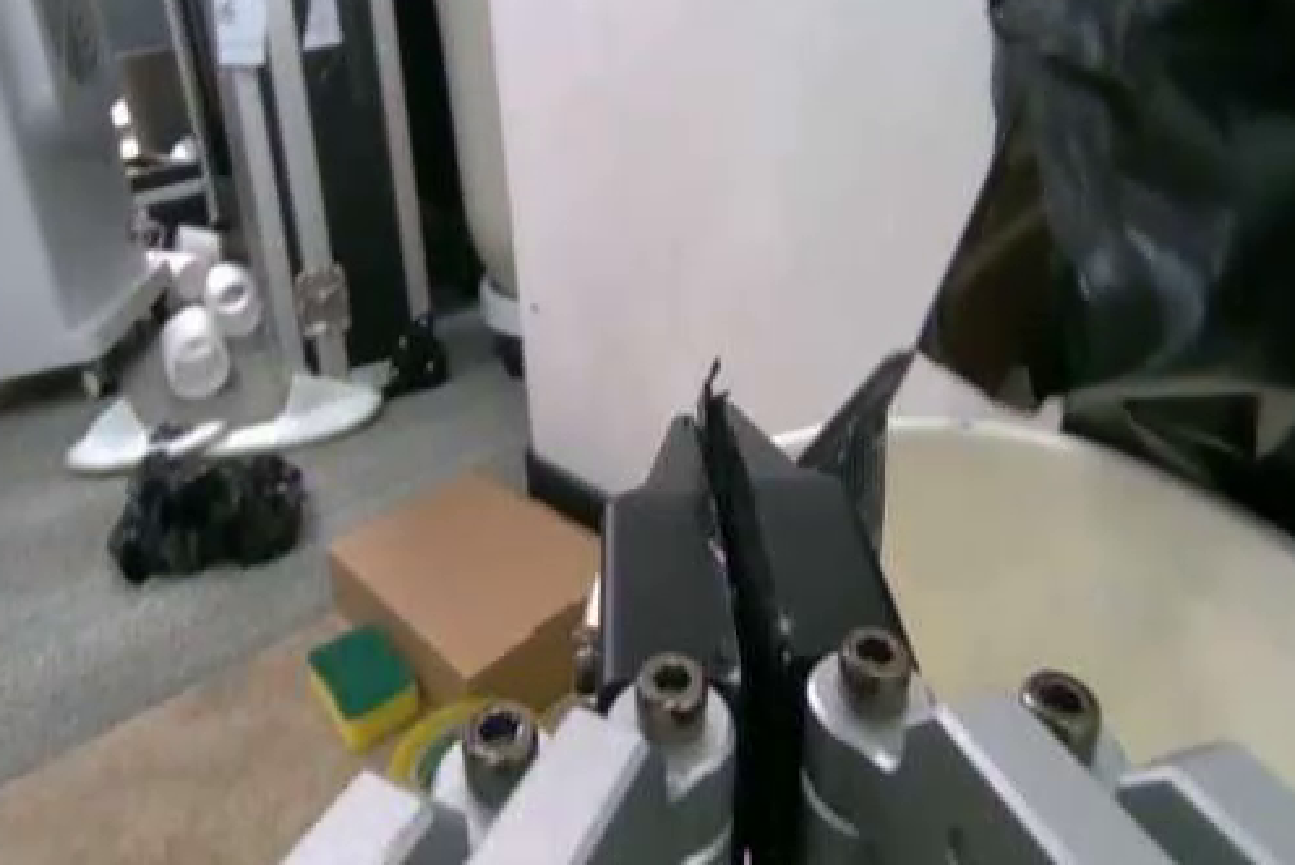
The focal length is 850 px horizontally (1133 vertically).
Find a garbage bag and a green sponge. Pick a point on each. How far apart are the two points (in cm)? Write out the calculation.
Garbage bag: pixel (197, 513), depth ≈ 99.5 cm
Green sponge: pixel (358, 675), depth ≈ 75.5 cm
Difference in the image plane ≈ 28.2 cm
Depth difference = 99.5 − 75.5 = 24.0 cm
Distance = √(difference in the image plane² + depth difference²) = √(28.2² + 24.0²) = 37.0 cm
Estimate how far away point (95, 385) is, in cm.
153.5
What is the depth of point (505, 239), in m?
1.343
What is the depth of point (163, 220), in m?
2.107
